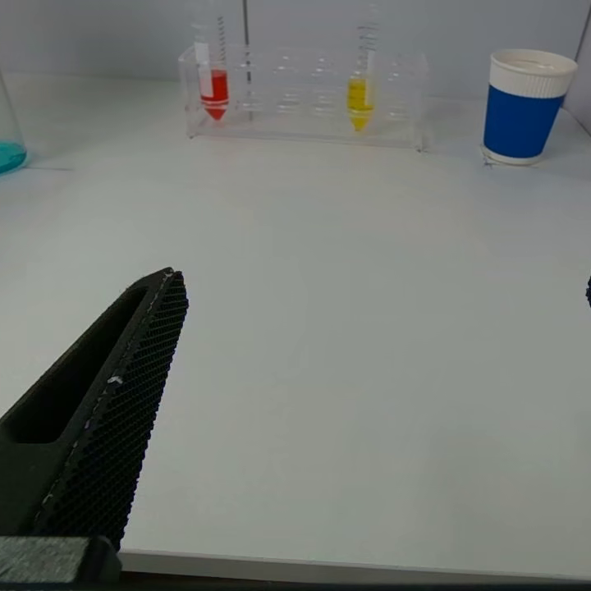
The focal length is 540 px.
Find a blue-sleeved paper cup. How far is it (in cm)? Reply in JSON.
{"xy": [529, 75], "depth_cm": 45.6}
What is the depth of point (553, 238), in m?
0.409
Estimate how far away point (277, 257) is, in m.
0.370
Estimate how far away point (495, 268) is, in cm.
37.4
